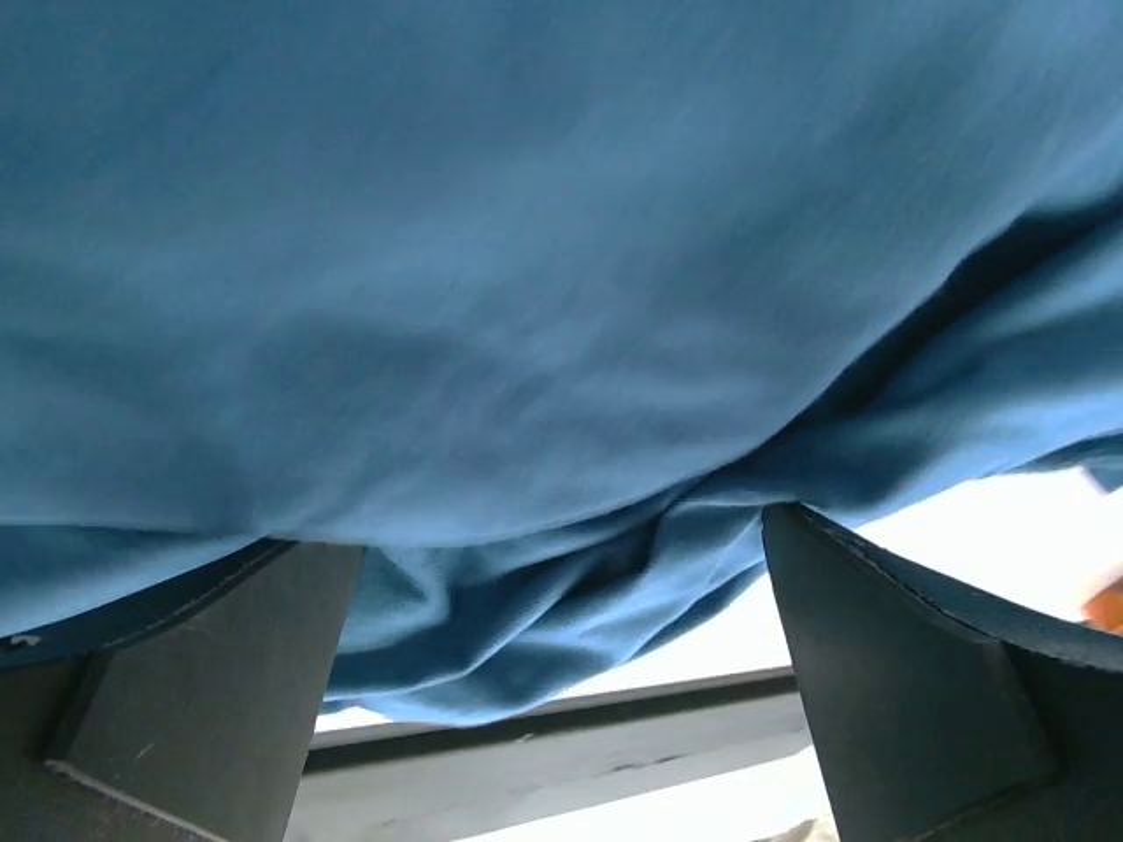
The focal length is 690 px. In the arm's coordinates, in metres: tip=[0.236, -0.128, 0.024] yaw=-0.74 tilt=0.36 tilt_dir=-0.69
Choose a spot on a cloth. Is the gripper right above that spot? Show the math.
Cloth: at (497, 293)
Spot straight below the gripper: (553, 511)
Gap right in the image: about -0.007 m
Gap up in the image: about 0.059 m
Image right, in the arm's axes = (cos(yaw), sin(yaw)) = (cos(-0.74), sin(-0.74)) = (0.738, -0.674)
Image up, in the arm's axes = (-sin(yaw), cos(yaw)) = (0.674, 0.738)
Move = gap right * image right + gap up * image up = -0.007 * (0.738, -0.674) + 0.059 * (0.674, 0.738) = (0.035, 0.048) m
Goal = tip + move = (0.236, -0.128) + (0.035, 0.048) = (0.271, -0.080) m
Length of the move = sqrt(0.035^2 + 0.048^2) = 0.059 m
Lined up (within 0.02 m)? 0.059 >= 0.02, so no
